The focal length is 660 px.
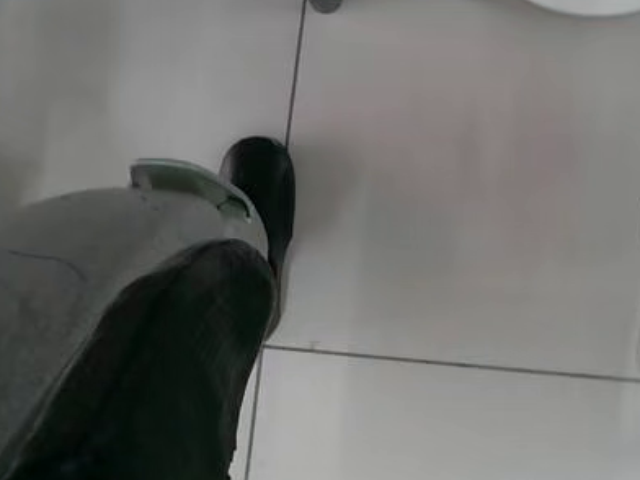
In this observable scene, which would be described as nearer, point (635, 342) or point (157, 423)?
point (157, 423)

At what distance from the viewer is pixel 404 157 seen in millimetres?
597

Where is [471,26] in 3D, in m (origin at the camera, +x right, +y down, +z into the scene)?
(0.136, -0.192, 0.568)

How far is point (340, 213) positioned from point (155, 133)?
0.581ft

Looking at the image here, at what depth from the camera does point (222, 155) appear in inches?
23.50

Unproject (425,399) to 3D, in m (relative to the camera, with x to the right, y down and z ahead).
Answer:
(0.103, 0.152, 0.642)

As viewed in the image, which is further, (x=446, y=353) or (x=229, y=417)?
(x=446, y=353)

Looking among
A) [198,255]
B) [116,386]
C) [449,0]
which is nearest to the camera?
[116,386]

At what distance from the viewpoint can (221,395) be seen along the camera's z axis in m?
0.088

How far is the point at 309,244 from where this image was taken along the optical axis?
0.611 metres

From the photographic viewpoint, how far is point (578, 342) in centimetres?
63.3

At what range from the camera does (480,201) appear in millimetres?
606

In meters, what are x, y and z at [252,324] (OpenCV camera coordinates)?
(-0.010, 0.012, 0.101)

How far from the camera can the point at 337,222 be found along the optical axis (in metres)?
0.608

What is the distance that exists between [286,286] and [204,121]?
0.165 m

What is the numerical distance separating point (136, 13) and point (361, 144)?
0.741 ft

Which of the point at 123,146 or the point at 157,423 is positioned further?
the point at 123,146

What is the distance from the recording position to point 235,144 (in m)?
0.586

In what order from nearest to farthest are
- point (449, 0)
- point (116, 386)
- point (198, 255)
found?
1. point (116, 386)
2. point (198, 255)
3. point (449, 0)

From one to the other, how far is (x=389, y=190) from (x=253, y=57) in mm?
169

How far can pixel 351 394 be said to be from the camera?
0.638 meters

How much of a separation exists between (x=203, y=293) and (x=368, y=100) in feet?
1.713

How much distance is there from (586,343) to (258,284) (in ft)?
1.975
